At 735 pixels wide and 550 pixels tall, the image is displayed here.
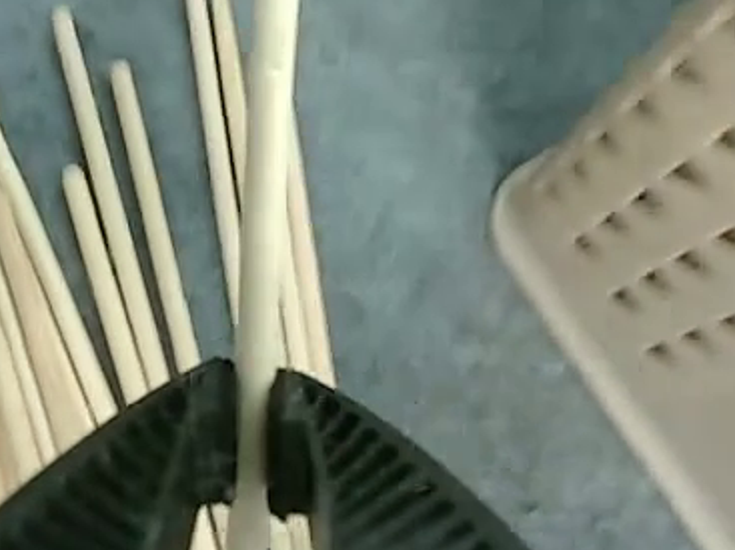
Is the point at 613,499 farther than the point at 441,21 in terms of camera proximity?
No

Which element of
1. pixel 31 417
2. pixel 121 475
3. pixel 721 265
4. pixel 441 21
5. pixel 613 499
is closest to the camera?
pixel 121 475

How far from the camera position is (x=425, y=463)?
4.23 inches

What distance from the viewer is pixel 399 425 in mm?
238

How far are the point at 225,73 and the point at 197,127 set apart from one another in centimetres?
1.8

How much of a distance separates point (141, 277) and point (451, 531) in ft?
0.504

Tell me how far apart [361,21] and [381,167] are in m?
0.047

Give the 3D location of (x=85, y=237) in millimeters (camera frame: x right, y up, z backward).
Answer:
(-73, 10, -228)

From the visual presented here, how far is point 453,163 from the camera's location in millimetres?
261

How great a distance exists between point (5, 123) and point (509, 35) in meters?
0.150

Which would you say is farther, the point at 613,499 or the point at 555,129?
the point at 555,129

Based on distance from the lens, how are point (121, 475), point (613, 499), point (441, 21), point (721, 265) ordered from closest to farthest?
point (121, 475)
point (721, 265)
point (613, 499)
point (441, 21)

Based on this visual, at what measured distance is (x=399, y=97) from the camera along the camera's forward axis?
0.860 feet

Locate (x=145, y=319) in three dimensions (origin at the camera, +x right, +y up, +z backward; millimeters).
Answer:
(-56, -11, -227)

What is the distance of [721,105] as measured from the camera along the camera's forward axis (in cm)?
16.5

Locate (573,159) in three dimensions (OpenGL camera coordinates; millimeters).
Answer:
(48, 27, -214)

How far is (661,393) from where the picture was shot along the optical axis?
0.232 m

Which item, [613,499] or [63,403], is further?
[613,499]

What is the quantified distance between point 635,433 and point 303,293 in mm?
96

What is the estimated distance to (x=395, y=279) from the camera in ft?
0.813

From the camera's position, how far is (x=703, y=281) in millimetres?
196

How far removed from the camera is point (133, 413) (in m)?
0.114
